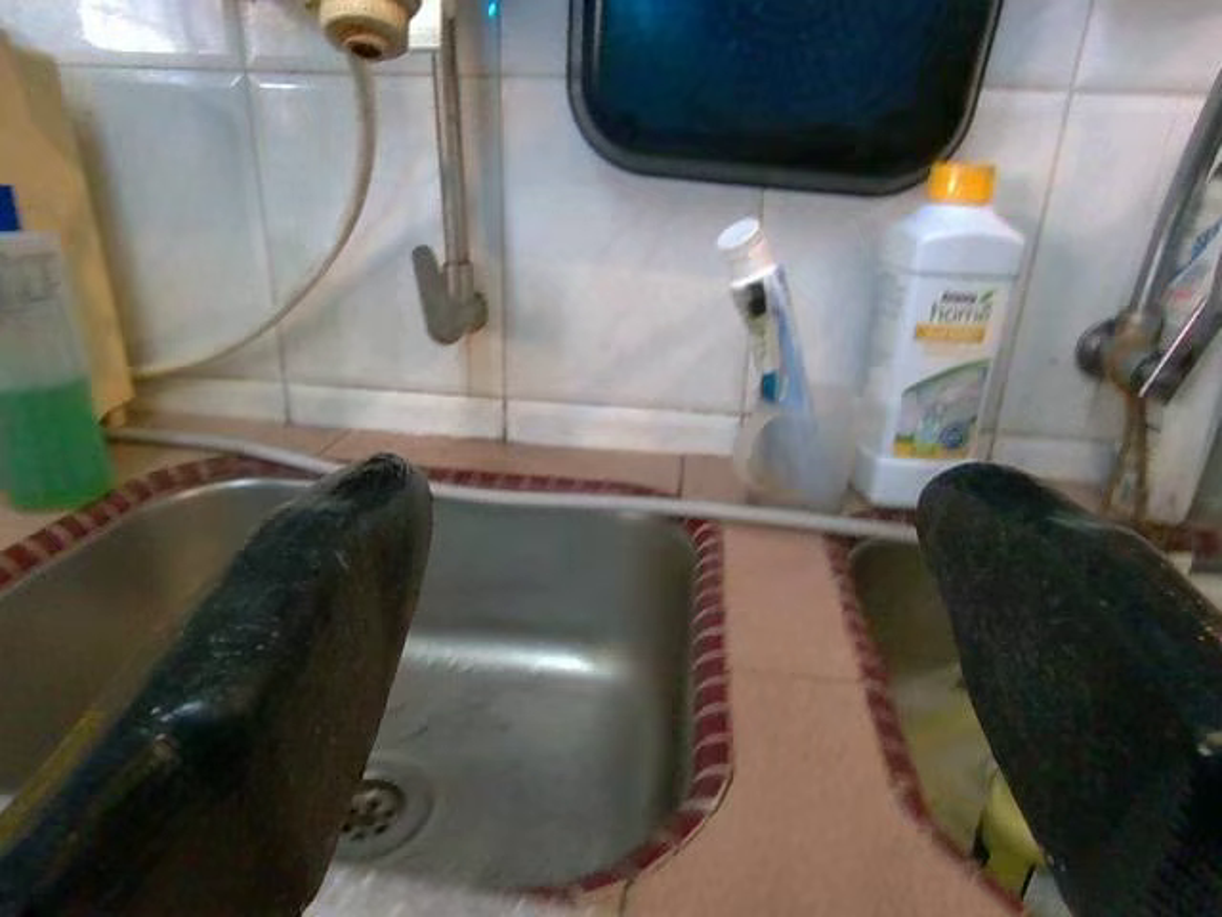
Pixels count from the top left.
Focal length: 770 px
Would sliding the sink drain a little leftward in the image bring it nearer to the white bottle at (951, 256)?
no
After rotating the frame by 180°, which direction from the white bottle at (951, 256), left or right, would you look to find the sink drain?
right
